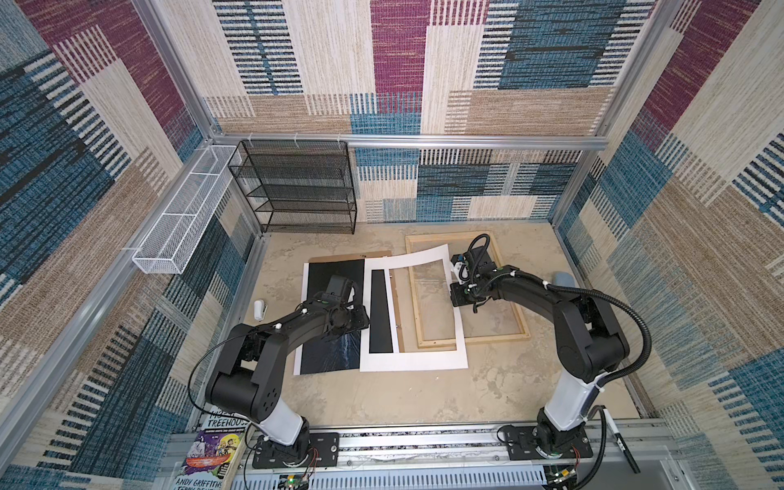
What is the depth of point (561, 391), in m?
0.605
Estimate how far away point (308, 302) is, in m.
0.683
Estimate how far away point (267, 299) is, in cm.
102.8
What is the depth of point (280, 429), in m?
0.584
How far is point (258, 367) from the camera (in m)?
0.465
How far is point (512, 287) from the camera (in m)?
0.661
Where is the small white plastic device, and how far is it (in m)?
(260, 308), 0.964 m
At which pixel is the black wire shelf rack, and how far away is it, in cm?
(292, 186), 112.9 cm
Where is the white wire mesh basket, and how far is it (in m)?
(168, 248), 0.714 m
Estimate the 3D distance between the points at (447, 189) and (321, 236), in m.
0.516
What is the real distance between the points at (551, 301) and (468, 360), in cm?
39.0
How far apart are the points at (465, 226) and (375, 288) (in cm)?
46.8
